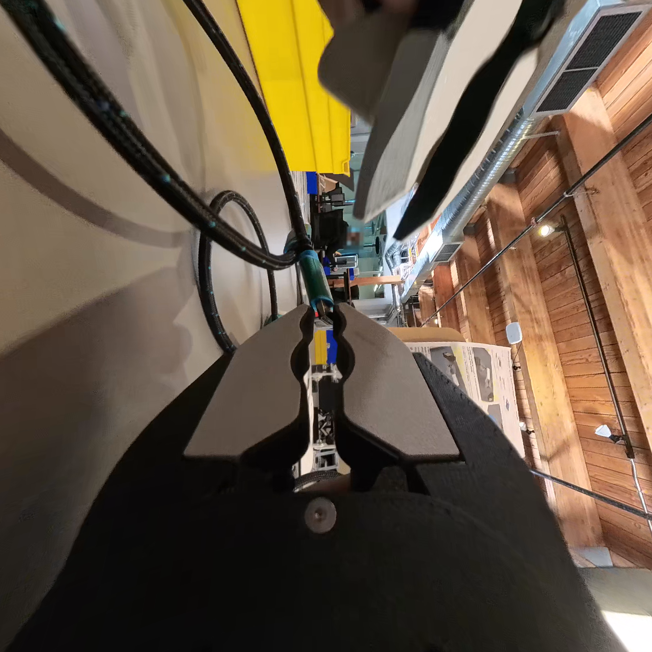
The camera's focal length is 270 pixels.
more remote of the spot at (x=123, y=161) and the spot at (x=298, y=126): the spot at (x=298, y=126)
sensor-to-spot at (x=104, y=186) distance: 4 inches
further back: the spot at (x=272, y=198) or the spot at (x=567, y=155): the spot at (x=567, y=155)
camera-to-spot at (x=263, y=429) distance: 3 inches
depth to the spot at (x=130, y=387): 4 inches
straight-line distance the spot at (x=567, y=155) to the spot at (x=104, y=186): 144 inches
